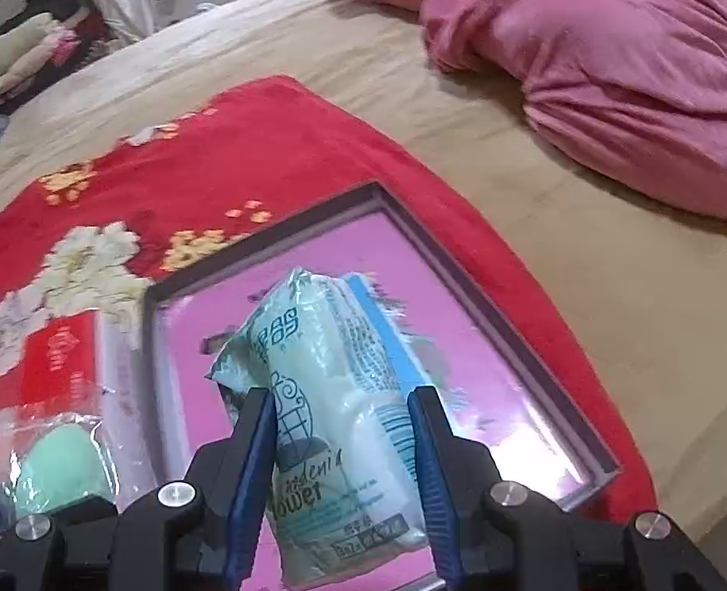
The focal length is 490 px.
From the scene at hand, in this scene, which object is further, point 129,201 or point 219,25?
point 219,25

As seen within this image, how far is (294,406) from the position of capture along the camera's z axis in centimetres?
11.4

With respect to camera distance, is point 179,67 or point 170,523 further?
point 179,67

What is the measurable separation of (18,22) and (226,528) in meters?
2.816

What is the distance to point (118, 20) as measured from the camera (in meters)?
1.948

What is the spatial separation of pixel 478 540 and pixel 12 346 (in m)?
0.548

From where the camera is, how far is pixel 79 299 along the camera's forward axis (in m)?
0.457

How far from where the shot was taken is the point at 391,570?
22.1 centimetres

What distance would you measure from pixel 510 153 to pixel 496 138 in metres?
0.039

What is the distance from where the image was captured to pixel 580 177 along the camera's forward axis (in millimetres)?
396

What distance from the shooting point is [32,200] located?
62.1 centimetres

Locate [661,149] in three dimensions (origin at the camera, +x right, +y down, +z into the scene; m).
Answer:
(0.235, -0.111, 0.319)

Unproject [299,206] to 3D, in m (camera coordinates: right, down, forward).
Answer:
(-0.063, -0.087, 0.468)

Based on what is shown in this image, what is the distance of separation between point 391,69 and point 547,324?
536 mm

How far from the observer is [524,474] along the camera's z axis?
0.239 metres

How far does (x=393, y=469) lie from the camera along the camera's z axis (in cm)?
10.4

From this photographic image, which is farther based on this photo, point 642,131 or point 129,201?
point 129,201

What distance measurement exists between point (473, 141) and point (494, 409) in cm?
31.5

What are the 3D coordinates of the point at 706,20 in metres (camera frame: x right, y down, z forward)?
(0.318, -0.245, 0.309)

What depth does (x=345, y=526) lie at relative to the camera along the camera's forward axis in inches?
3.96

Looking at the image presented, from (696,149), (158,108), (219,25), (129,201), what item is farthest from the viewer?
(219,25)

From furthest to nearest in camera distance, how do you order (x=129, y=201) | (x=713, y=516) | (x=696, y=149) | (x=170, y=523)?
1. (x=129, y=201)
2. (x=696, y=149)
3. (x=713, y=516)
4. (x=170, y=523)

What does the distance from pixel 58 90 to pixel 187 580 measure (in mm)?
1860
